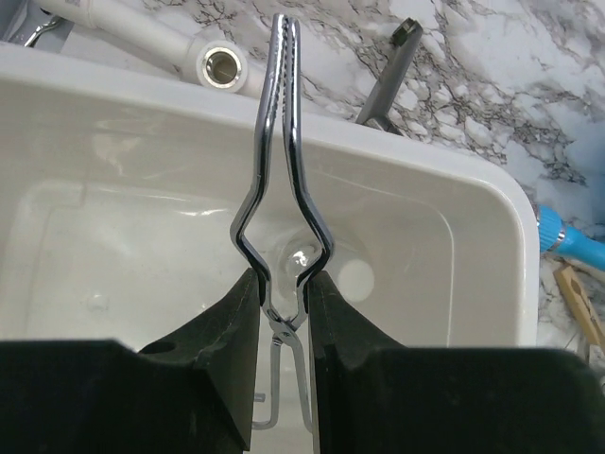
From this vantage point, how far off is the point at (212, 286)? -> 31cm.
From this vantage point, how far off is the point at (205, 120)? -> 15cm.
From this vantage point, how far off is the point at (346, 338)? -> 8cm.
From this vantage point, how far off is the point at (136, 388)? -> 4cm.
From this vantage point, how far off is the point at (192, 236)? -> 31cm.
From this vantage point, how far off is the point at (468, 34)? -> 40cm.
